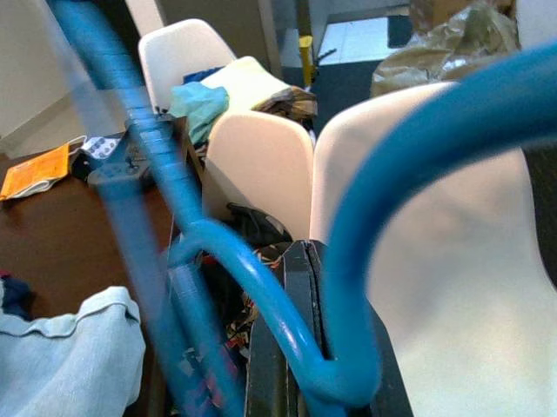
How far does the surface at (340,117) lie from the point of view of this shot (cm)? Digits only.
40.8
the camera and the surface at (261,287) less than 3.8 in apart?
Yep
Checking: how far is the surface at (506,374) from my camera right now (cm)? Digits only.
50.6
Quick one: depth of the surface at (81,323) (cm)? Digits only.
28.4
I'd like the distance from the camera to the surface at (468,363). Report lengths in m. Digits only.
0.519
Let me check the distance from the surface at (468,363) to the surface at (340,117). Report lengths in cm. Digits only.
41.3
